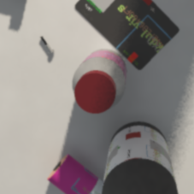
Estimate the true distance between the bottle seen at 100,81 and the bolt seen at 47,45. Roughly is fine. Approximately 5 inches
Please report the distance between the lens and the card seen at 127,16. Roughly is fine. Approximately 15 inches
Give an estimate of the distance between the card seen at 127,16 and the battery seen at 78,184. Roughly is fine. Approximately 6 inches
